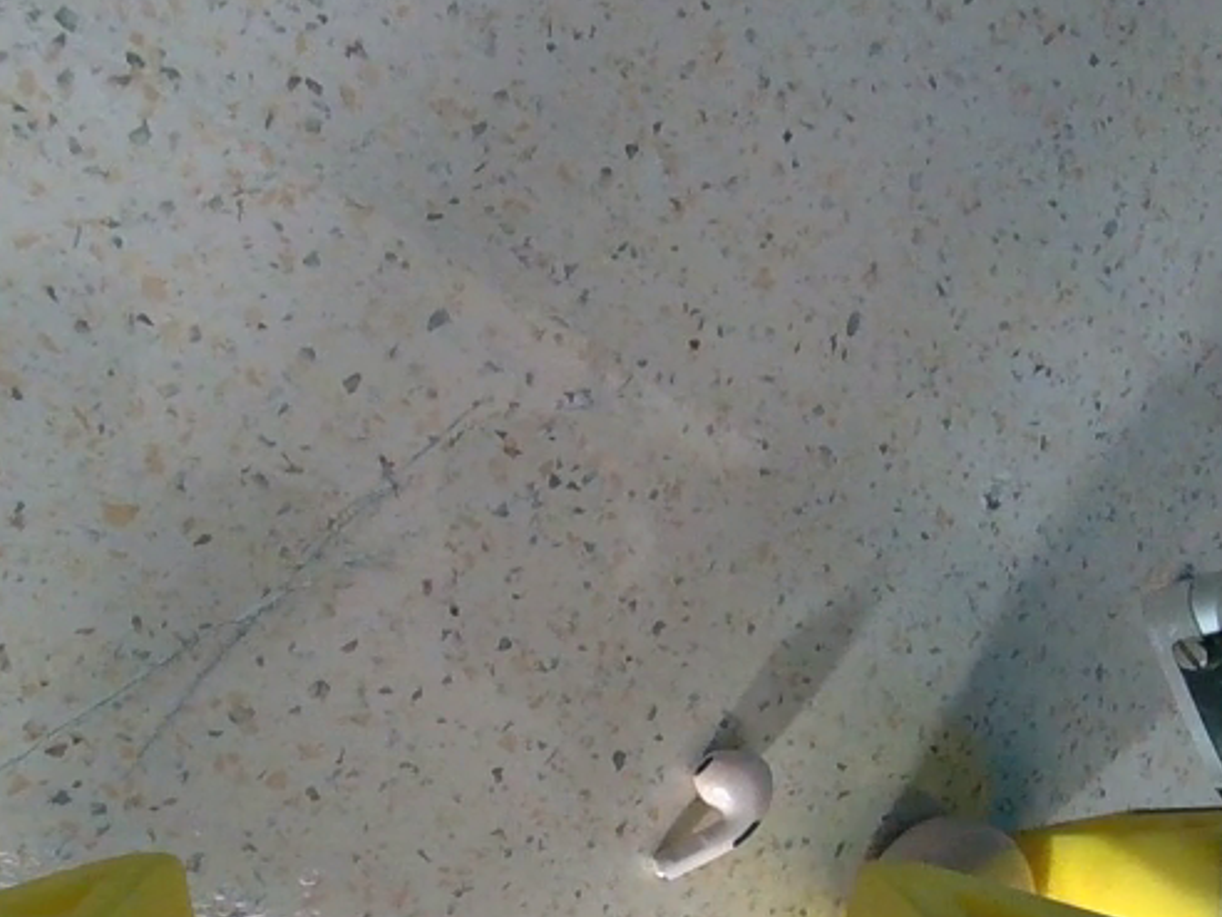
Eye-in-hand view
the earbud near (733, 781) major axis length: 0.027 m.
